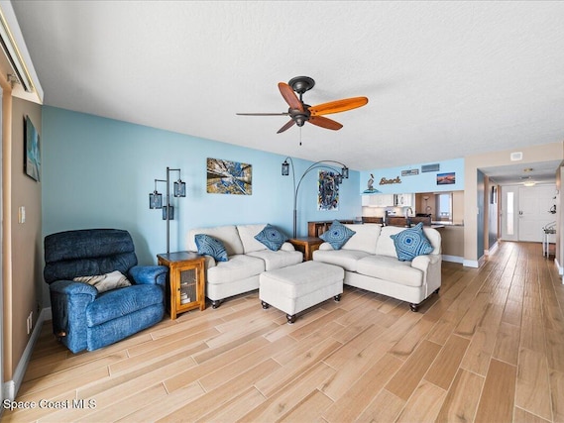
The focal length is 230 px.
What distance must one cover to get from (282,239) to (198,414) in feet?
9.21

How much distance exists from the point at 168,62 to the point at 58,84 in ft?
3.85

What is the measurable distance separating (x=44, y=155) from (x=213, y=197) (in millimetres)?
1992

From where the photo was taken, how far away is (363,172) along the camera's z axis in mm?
6845

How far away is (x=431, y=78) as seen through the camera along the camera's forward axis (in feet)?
6.63

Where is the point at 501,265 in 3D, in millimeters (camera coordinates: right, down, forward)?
(4600, 1148, 4985)

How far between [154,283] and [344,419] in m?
2.01

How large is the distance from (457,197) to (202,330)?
6.14 metres

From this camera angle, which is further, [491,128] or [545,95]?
[491,128]

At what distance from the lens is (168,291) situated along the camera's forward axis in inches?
106

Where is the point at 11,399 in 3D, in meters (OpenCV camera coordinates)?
(-1.69, 1.18, 1.45)

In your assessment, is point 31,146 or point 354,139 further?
point 354,139

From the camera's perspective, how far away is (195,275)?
2.76m

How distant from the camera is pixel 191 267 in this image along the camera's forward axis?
271 cm

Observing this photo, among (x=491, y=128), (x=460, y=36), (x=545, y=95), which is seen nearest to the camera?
(x=460, y=36)

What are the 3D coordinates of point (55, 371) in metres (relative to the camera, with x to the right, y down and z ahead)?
(-1.70, 1.20, 1.73)

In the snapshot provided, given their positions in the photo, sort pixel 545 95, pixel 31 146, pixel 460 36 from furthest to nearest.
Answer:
pixel 545 95 > pixel 31 146 > pixel 460 36

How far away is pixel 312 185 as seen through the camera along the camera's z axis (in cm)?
555

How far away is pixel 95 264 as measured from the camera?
7.86 feet

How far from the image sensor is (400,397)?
1.52 m

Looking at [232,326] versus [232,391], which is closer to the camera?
[232,391]

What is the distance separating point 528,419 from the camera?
1.37 m

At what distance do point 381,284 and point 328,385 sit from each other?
5.67 ft
